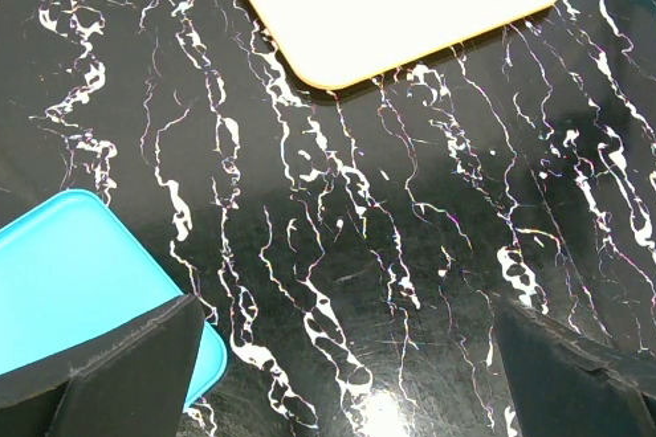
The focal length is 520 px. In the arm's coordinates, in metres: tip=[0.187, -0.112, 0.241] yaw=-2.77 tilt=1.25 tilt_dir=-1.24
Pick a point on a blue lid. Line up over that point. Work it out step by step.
Blue lid: pixel (64, 276)
Where the gripper would land: (310, 397)
Gap right in the picture: about -0.181 m
Gap up in the picture: about 0.079 m
Picture right, in the arm's axes = (cos(yaw), sin(yaw)) = (cos(-2.77), sin(-2.77)) = (-0.932, -0.363)
Picture up, in the arm's axes = (-sin(yaw), cos(yaw)) = (0.363, -0.932)
Move = gap right * picture right + gap up * picture up = -0.181 * (-0.932, -0.363) + 0.079 * (0.363, -0.932) = (0.197, -0.008) m
Goal = tip + move = (0.187, -0.112) + (0.197, -0.008) = (0.384, -0.120) m
Length of the move = sqrt(0.197^2 + (-0.008)^2) = 0.197 m
Lined up before the move (within 0.02 m)? 0.197 >= 0.02, so no
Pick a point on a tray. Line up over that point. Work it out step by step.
Tray: pixel (343, 24)
Where the gripper would land: (310, 397)
Gap right in the picture: about 0.016 m
Gap up in the picture: about 0.337 m
Picture right, in the arm's axes = (cos(yaw), sin(yaw)) = (cos(-2.77), sin(-2.77)) = (-0.932, -0.363)
Picture up, in the arm's axes = (-sin(yaw), cos(yaw)) = (0.363, -0.932)
Move = gap right * picture right + gap up * picture up = 0.016 * (-0.932, -0.363) + 0.337 * (0.363, -0.932) = (0.107, -0.320) m
Goal = tip + move = (0.187, -0.112) + (0.107, -0.320) = (0.294, -0.432) m
Length of the move = sqrt(0.107^2 + (-0.320)^2) = 0.337 m
Lined up before the move (within 0.02 m)? 0.337 >= 0.02, so no
